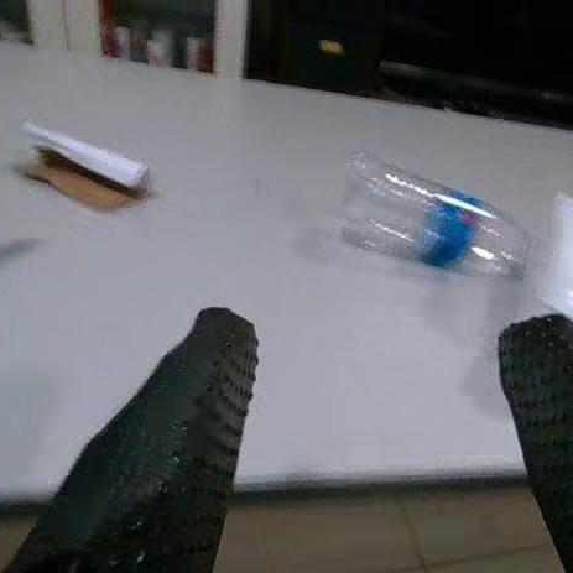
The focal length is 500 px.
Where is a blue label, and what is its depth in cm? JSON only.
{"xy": [451, 223], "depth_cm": 32.8}
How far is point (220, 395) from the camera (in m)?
0.077
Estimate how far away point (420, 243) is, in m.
0.339
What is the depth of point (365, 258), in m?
0.343
